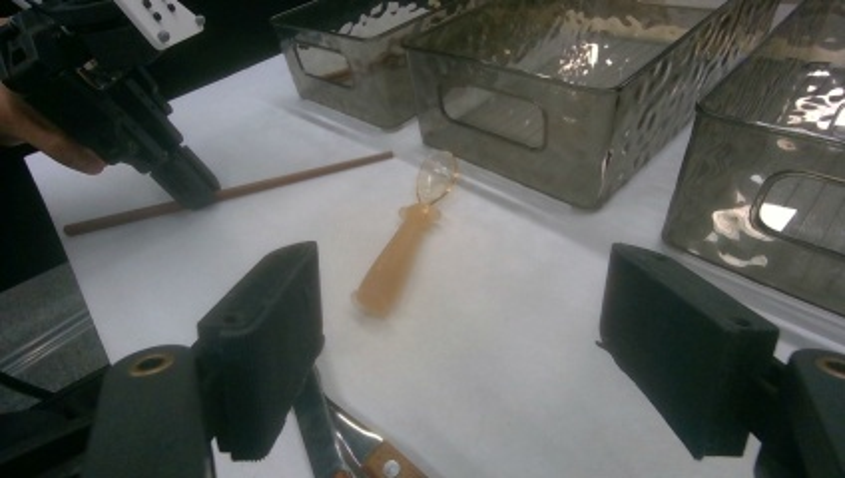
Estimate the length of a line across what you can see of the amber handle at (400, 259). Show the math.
Physical size ≈ 1.8 cm
Edge pixels: (383, 249), (411, 266)
Size in the image = √((411 - 383)² + (266 - 249)²) = 33 px
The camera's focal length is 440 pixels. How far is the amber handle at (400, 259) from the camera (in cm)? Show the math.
Depth = focal length · physical size / size in the image = 440 · 1.8 / 33 = 24.0 cm
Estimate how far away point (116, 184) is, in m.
0.367
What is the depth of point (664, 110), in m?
0.258
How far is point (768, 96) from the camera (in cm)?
27.6
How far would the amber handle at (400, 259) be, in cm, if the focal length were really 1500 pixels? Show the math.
Depth = focal length · physical size / size in the image = 1500 · 1.8 / 33 = 81.8 cm
